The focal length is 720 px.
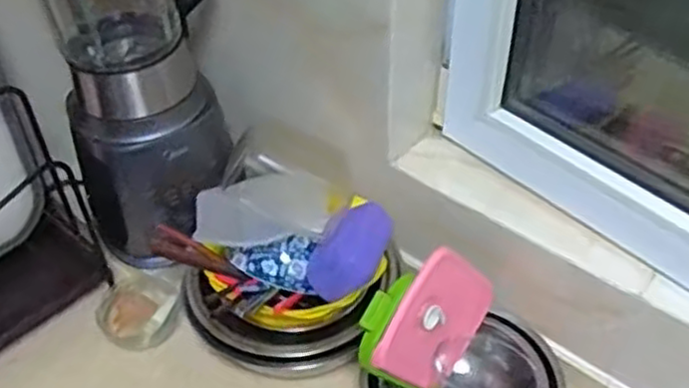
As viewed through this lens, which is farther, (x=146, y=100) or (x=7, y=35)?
(x=7, y=35)

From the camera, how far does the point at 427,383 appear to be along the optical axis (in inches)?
31.12

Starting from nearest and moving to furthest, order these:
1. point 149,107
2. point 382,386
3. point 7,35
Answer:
1. point 382,386
2. point 149,107
3. point 7,35

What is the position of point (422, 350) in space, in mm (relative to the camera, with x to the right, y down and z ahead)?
(83, 166, 764)

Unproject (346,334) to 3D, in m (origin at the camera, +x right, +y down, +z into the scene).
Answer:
(0.002, 0.162, 0.830)

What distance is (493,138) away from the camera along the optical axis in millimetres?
862

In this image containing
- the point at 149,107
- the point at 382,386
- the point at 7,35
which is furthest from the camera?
the point at 7,35

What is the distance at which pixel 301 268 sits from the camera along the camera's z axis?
2.713 ft

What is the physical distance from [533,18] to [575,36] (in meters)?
0.192

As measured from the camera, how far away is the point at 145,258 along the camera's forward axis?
3.121 feet

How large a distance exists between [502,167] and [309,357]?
1.066 feet

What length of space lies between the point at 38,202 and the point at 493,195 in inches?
22.92

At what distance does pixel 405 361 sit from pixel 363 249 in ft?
0.449

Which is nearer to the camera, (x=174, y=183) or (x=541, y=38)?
(x=541, y=38)

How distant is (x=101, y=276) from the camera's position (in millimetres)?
955

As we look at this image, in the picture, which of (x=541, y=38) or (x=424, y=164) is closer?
(x=541, y=38)

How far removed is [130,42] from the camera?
90.4 cm

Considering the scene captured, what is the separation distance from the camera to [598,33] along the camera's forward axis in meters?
0.972

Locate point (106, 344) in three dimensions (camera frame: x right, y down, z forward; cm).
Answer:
(-30.3, 19.2, 91.6)

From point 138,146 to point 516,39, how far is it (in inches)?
18.35

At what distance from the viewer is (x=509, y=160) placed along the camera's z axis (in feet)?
2.842

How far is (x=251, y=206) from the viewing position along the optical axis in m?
0.809

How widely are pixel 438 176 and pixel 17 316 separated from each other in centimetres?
56.0
